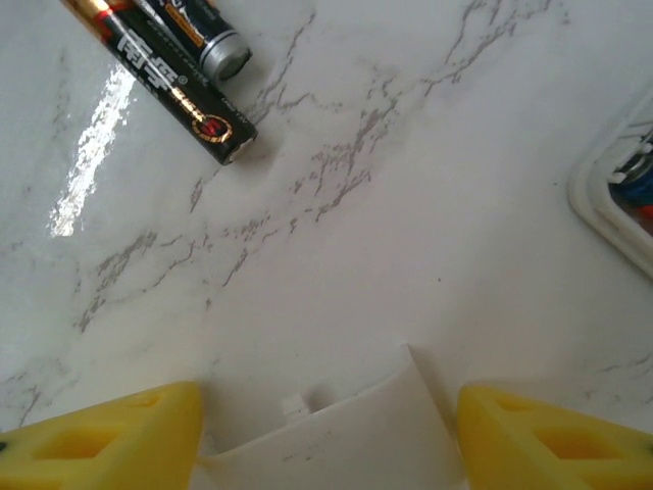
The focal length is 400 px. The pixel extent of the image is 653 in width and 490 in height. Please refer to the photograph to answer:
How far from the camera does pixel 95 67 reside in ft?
0.269

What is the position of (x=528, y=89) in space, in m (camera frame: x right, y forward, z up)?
(0.041, 0.081, 0.032)

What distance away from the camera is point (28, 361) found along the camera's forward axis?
9.4 cm

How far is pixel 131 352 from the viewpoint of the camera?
0.093 metres

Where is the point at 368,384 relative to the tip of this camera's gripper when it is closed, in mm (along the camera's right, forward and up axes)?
(9, 0, 4)

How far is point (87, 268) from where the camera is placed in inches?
3.53

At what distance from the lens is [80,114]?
0.274 ft

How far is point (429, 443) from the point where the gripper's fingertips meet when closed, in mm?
26

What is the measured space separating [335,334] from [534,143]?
0.059m

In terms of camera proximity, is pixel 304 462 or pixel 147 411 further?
pixel 304 462

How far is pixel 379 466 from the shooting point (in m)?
0.096

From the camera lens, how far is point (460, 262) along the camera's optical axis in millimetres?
88

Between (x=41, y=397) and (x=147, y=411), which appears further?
(x=41, y=397)

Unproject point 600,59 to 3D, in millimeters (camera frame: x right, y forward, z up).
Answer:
(55, 80, 38)

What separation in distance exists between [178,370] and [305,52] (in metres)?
0.076

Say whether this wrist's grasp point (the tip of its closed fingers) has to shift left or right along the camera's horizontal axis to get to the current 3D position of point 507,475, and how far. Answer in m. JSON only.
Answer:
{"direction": "right", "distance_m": 0.030}

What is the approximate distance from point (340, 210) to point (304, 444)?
0.184 feet

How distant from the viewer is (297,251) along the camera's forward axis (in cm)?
8.8

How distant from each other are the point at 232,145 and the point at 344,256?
0.033 metres

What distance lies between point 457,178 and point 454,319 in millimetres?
31

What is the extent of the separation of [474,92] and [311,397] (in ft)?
0.249

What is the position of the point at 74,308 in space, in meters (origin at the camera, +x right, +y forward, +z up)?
(-0.058, 0.091, -0.014)

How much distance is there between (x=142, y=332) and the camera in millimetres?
92
